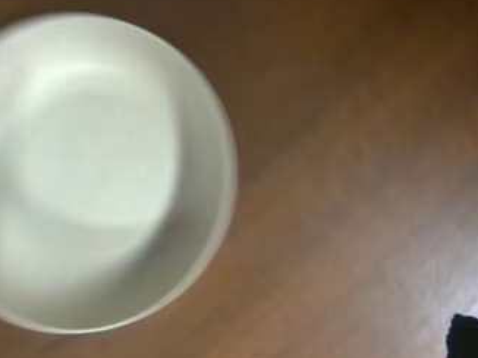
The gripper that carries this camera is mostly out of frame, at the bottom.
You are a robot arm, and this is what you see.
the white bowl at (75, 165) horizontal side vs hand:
Left.
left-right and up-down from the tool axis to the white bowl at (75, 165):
9.4 cm to the left; 6.9 cm down.
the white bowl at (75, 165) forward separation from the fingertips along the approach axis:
24.3 cm.
